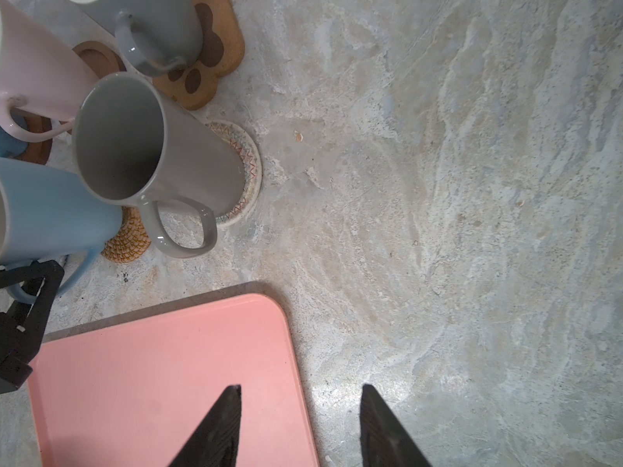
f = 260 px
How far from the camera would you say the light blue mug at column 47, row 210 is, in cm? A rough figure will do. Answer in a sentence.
It's 21 cm away.
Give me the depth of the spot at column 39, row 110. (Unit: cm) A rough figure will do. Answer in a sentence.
I'd say 26 cm.
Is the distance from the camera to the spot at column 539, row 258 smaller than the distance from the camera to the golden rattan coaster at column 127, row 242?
yes
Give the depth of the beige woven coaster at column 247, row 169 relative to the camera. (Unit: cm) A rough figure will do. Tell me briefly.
Approximately 27 cm.
